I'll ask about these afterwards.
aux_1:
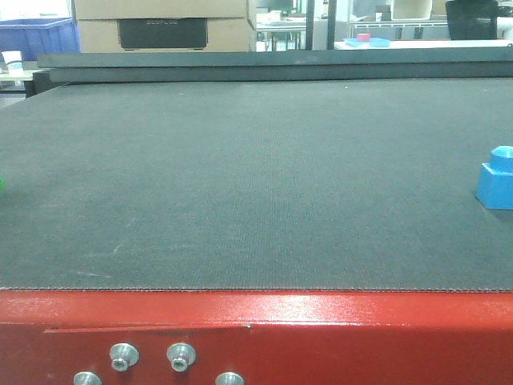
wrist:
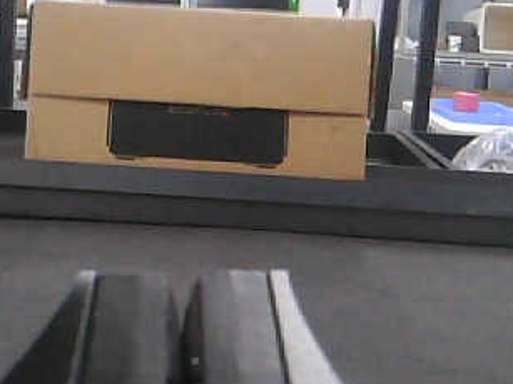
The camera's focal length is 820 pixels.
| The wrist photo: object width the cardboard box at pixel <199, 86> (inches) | 9 |
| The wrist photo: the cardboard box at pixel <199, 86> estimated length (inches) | 18 |
